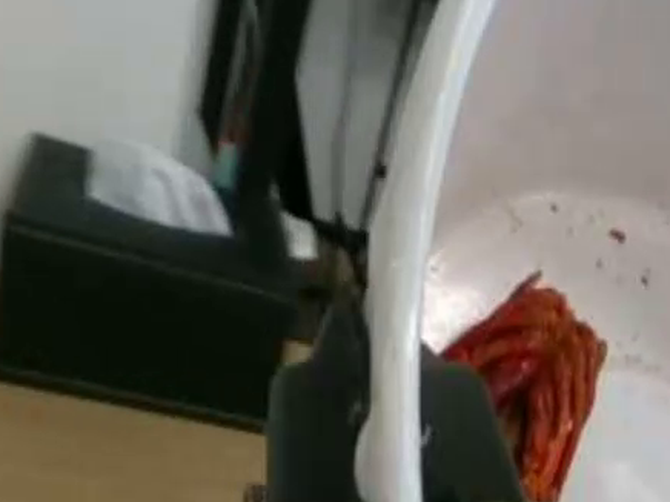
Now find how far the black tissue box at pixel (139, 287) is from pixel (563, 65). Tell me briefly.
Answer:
Pixel (563, 65) and the black tissue box at pixel (139, 287) sit about 35.4 centimetres from each other.
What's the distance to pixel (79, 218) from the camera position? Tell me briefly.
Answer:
Looking through the camera, pixel (79, 218) is about 50.4 centimetres away.
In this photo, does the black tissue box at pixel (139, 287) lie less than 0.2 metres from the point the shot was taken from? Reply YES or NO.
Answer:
NO.
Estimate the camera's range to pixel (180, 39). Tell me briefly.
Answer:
From the viewpoint of this photo, pixel (180, 39) is 59.0 centimetres away.
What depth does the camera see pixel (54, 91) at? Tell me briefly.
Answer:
Relative to the camera, pixel (54, 91) sits at a depth of 57.9 centimetres.
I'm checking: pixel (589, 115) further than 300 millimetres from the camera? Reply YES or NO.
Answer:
NO.
